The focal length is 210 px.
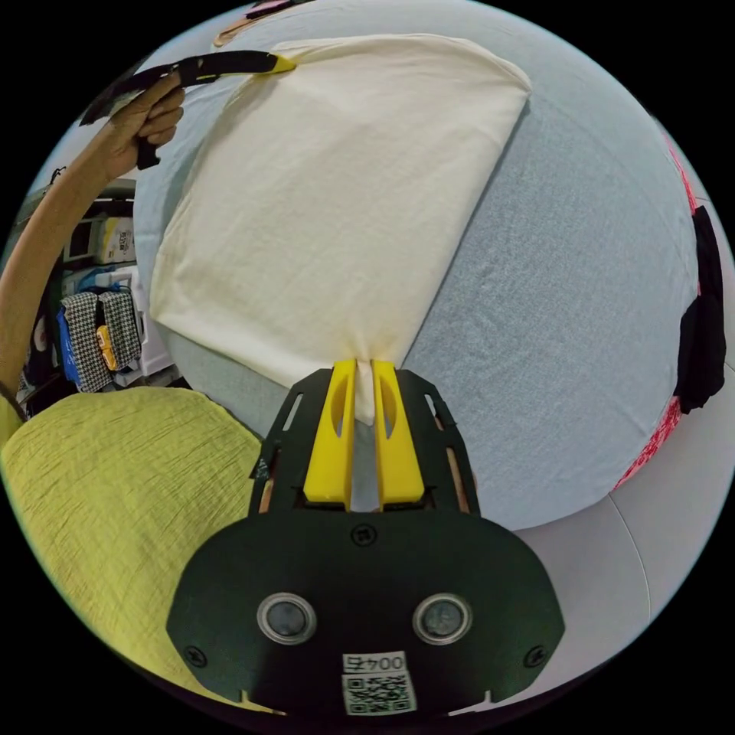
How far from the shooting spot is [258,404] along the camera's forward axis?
0.320 meters

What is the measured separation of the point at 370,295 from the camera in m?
0.221

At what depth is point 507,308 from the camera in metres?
0.219

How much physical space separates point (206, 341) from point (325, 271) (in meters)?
0.206

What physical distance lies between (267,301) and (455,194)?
0.797ft

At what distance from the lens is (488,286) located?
214mm

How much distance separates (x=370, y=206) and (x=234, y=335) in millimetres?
232

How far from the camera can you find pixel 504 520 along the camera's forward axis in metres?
0.377

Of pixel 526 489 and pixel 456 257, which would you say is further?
pixel 526 489

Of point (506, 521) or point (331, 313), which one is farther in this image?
point (506, 521)

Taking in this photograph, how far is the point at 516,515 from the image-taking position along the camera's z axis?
368 millimetres

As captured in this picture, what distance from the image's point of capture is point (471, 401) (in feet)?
0.894

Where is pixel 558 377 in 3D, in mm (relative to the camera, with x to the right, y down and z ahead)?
(273, 5, 240)

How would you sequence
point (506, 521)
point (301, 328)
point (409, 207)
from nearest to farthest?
1. point (409, 207)
2. point (301, 328)
3. point (506, 521)

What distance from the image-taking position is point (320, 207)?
184 mm

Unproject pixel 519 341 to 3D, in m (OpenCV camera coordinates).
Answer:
(0.189, -0.042, 0.232)

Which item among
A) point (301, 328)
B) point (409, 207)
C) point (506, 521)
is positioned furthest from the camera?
point (506, 521)

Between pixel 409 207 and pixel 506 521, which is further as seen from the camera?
pixel 506 521

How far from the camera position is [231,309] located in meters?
0.242

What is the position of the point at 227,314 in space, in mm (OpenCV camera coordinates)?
(-194, -81, 245)

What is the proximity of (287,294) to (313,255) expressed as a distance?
5.5 cm

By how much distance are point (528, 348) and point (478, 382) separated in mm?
83

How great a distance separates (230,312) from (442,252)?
27.0 centimetres
